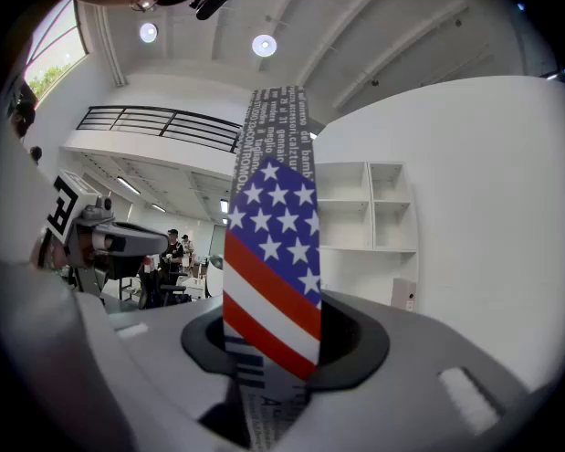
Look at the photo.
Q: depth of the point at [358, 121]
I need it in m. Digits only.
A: 1.56
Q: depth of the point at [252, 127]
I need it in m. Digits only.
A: 0.09
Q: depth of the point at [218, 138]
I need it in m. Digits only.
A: 2.47
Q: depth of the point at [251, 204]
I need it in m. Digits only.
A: 0.07
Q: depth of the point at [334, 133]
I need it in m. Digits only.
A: 2.06
